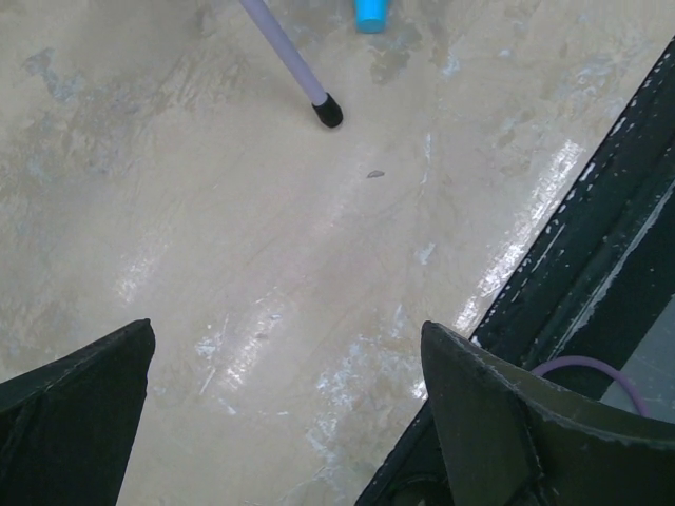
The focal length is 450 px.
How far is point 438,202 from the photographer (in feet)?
1.27

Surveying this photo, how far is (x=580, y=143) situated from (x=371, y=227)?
0.611ft

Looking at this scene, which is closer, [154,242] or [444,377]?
[444,377]

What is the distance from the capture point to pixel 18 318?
1.262ft

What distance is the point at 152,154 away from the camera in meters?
0.39

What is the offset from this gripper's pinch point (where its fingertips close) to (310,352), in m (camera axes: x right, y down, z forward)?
(-0.006, 0.059, 0.234)

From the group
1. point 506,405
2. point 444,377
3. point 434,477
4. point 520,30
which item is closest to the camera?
point 506,405

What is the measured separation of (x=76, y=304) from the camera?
1.262 feet

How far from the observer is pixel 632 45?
39.0cm

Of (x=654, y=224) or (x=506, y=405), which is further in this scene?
(x=654, y=224)

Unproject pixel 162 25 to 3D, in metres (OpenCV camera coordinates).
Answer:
(-0.156, -0.203, 0.395)

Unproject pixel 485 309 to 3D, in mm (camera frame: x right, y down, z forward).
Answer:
(122, 47, 382)

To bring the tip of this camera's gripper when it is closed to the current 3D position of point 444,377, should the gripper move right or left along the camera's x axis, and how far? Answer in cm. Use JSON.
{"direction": "right", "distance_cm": 4.6}

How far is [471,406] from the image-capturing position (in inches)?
4.11

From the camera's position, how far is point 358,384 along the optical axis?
38.0 cm

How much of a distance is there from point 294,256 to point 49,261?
0.22m

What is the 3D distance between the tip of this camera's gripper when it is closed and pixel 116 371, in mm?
53

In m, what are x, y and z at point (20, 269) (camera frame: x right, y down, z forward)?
(-0.284, 0.015, 0.386)

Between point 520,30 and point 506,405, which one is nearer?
point 506,405

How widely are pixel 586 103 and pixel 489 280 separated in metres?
0.17

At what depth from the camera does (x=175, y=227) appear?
387 millimetres

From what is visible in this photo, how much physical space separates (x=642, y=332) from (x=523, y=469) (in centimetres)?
35.9

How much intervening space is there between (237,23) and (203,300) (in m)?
0.24

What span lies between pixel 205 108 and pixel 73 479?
352 millimetres

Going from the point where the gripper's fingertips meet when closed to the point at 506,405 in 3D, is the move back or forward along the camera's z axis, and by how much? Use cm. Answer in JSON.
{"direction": "back", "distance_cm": 6.1}

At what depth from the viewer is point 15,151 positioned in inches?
15.40

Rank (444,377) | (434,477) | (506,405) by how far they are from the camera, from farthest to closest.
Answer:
(434,477) > (444,377) > (506,405)
